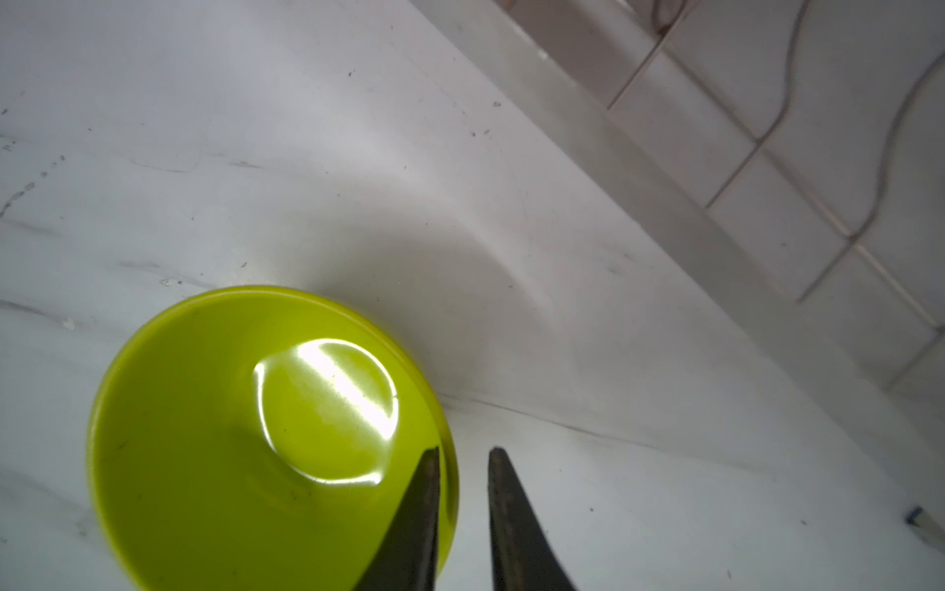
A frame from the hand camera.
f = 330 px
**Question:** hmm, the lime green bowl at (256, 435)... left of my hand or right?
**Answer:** Left.

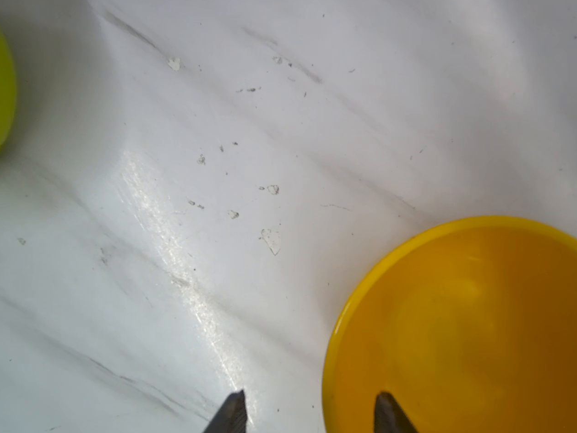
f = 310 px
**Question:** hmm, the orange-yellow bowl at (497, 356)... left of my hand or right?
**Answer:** Right.

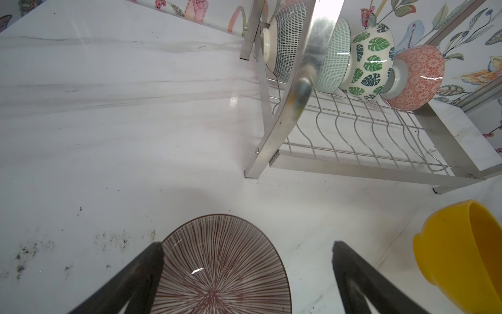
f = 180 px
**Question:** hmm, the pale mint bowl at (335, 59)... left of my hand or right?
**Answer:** Right.

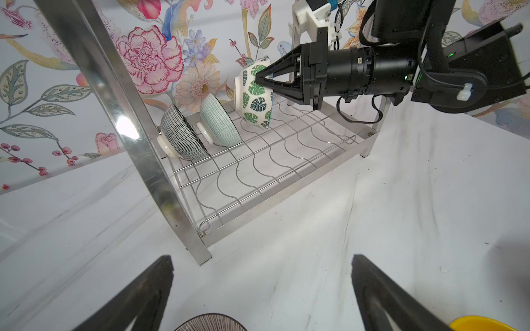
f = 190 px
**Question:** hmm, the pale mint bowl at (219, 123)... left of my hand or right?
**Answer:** Left.

